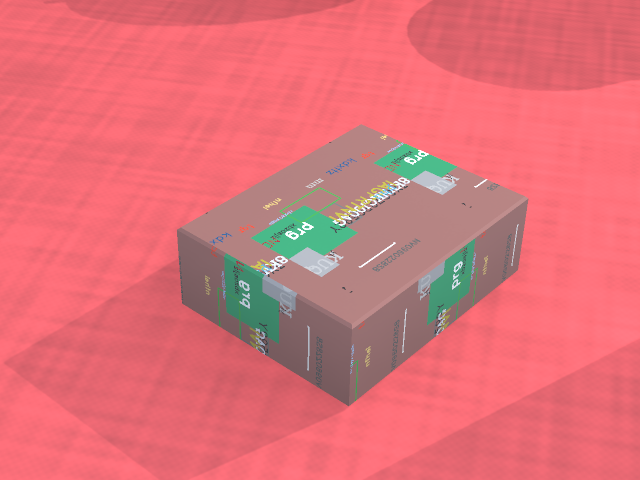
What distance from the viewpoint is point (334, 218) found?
31.6cm

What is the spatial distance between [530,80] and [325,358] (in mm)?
198

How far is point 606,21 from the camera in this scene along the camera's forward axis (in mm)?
492

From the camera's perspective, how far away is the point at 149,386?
299mm

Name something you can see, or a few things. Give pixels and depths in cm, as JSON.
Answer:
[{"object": "box", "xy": [351, 258], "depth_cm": 30.1}]

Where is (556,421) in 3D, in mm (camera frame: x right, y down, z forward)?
(61, 47, 291)

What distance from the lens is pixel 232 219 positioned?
31.5 centimetres

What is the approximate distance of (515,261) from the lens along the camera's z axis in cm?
33.8

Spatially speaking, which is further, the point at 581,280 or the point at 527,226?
the point at 527,226

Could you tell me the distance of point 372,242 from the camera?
0.31 meters

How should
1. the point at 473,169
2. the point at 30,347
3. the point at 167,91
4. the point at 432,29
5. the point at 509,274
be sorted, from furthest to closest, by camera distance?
the point at 432,29 > the point at 167,91 > the point at 473,169 > the point at 509,274 > the point at 30,347

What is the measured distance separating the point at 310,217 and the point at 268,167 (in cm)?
7.7

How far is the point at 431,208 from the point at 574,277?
0.176 feet

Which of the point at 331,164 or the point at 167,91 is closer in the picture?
the point at 331,164

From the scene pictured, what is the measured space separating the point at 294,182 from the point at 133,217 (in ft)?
0.21

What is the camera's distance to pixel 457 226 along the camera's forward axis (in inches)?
12.35

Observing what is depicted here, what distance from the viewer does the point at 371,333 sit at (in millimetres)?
287

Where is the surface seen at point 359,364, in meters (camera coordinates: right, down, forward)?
(0.010, 0.032, 0.289)
